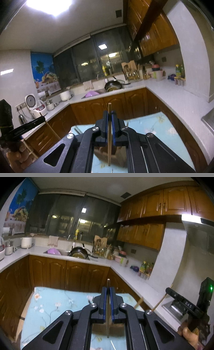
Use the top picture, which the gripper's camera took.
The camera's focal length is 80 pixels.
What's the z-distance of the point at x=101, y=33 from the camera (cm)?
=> 168.6 centimeters
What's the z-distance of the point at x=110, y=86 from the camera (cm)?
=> 138.6 centimeters
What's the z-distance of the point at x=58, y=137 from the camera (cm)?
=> 17.7 centimeters
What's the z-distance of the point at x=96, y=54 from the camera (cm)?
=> 185.8 centimeters
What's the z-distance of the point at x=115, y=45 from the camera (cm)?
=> 172.9 centimeters
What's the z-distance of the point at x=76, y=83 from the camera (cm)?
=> 207.7 centimeters
